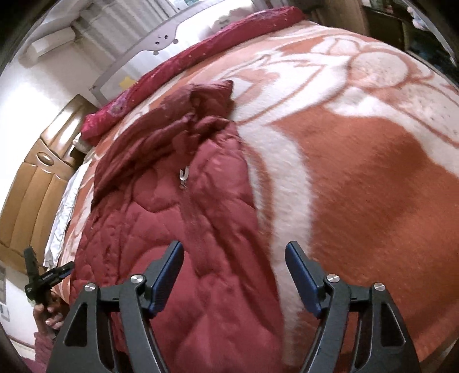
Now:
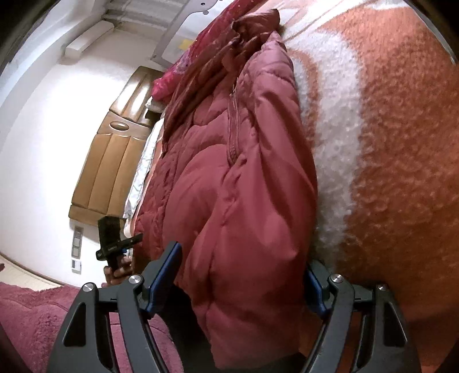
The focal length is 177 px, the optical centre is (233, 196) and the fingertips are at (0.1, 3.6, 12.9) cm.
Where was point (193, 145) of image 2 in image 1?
[144, 236]
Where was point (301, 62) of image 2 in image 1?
[254, 165]
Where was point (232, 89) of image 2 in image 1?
[179, 176]
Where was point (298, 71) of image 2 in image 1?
[252, 178]
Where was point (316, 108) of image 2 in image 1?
[271, 229]
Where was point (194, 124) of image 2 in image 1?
[135, 201]
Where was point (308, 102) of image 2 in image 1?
[262, 219]
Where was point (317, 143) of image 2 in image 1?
[273, 262]
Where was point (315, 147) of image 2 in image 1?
[272, 265]
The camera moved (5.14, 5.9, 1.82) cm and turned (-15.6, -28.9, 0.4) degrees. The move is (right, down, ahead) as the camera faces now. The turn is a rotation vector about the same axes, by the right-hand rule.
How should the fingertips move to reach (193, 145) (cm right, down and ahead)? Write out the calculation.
Match in image 1: (144, 236)
Lens distortion: too large to triangulate
Depth ≈ 22.3 cm
Right of the camera ≈ -5.2 cm
Down from the camera ≈ -6.8 cm
Offset = (right, down, depth) - fingertips = (-5.2, -6.8, 22.3) - (0.1, 3.6, 12.9) = (-5.3, -10.4, 9.4) cm
Between the fingers? no
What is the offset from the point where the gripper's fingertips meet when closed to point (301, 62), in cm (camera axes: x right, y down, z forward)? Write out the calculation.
Match in image 1: (254, 165)
Lens distortion: too large to triangulate
Depth ≈ 14.3 cm
Right of the camera ≈ 7.6 cm
Down from the camera ≈ -14.9 cm
Offset = (right, down, depth) - fingertips = (7.6, -14.9, 14.3) - (0.1, 3.6, 12.9) = (7.5, -18.5, 1.4) cm
Between the fingers? no
